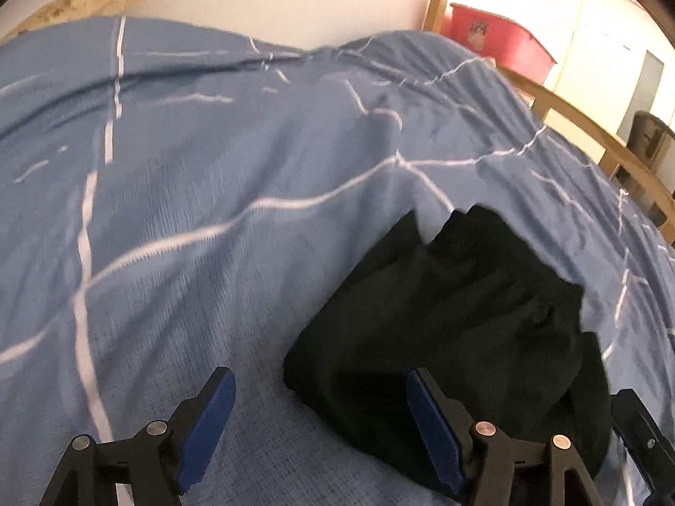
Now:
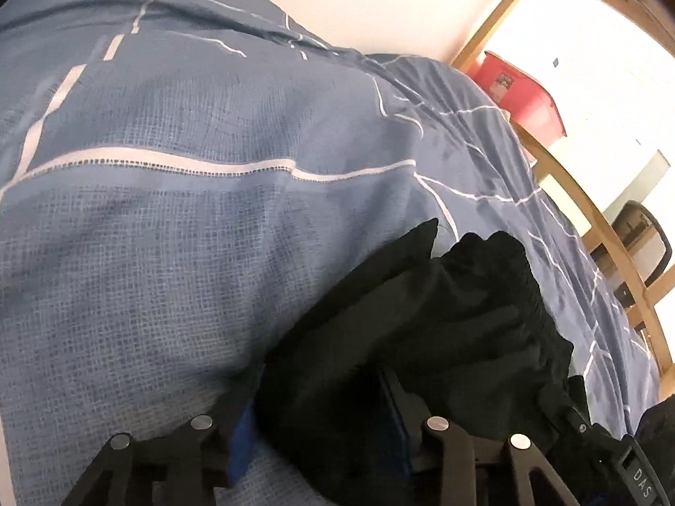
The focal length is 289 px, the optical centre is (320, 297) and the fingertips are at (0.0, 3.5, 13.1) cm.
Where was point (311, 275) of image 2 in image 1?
[317, 286]
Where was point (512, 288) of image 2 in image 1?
[495, 252]
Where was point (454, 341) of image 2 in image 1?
[448, 313]
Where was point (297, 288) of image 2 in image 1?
[306, 298]
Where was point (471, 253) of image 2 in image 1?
[453, 231]
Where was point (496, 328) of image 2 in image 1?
[486, 293]
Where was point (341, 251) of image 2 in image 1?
[341, 257]
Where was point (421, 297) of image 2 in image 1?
[408, 285]
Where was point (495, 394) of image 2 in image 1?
[498, 351]
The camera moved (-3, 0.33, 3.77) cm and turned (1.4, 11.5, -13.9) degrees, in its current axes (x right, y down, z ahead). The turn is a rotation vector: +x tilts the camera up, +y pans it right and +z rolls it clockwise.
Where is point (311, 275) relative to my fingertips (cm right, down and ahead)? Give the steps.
Same point in image 1: (317, 286)
Lens distortion: small
Without the rotation = (317, 286) rotated by (-1.4, -11.5, 13.9) degrees = (261, 285)
Parallax in x = 261 - 311 = -50 px
Pixels from centre = 261 - 320 = -59 px
Depth = (focal length * move right - pixels from centre * move ahead) / parallax = (289 * (-3) - (-59) * 3.77) / (-50) = (-867 - (-222.43)) / (-50) = -644.57 / (-50) = 12.9 cm
Right of the camera = (x - centre x) * depth / focal length = (311 - 320) * 12.9 / 289 = -0.4 cm
Down from the camera = (y - centre y) * depth / focal length = (275 - 297) * 12.9 / 289 = -1.0 cm
From the fingertips = (right, down, depth) - fingertips = (-0.4, -1.0, 12.9) - (0.0, 3.5, 13.1) = (-0.4, -4.5, -0.2) cm
Between the fingers? no
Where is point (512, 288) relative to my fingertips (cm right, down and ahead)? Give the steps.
Same point in image 1: (495, 252)
Lens distortion: large, but it has little effect on this depth
Without the rotation = (495, 252) rotated by (-1.4, -11.5, 13.9) degrees = (428, 296)
Parallax in x = 428 - 512 = -84 px
Pixels from centre = 428 - 320 = 108 px
Depth = (focal length * move right - pixels from centre * move ahead) / parallax = (289 * (-3) - 108 * 3.77) / (-84) = (-867 - 407.16) / (-84) = -1274.16 / (-84) = 15.2 cm
Right of the camera ~ 12.1 cm
Down from the camera ~ -0.6 cm
From the fingertips = (right, down, depth) - fingertips = (12.1, -0.6, 15.2) - (0.0, 3.5, 13.1) = (12.1, -4.1, 2.1) cm
Between the fingers? no
